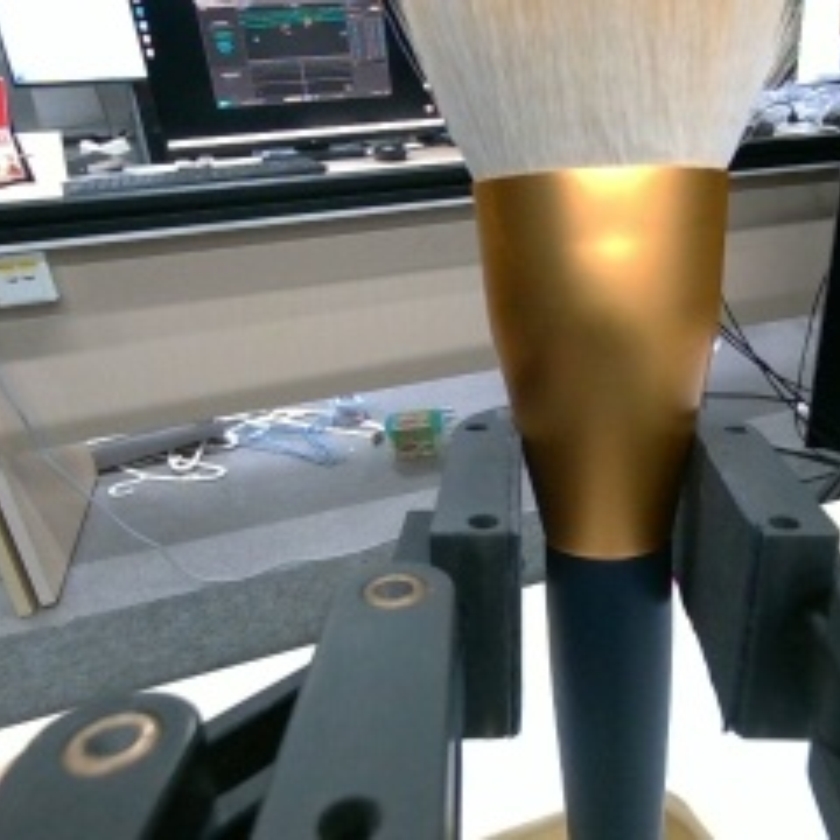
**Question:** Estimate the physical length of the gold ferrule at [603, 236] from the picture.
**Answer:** About 0.043 m

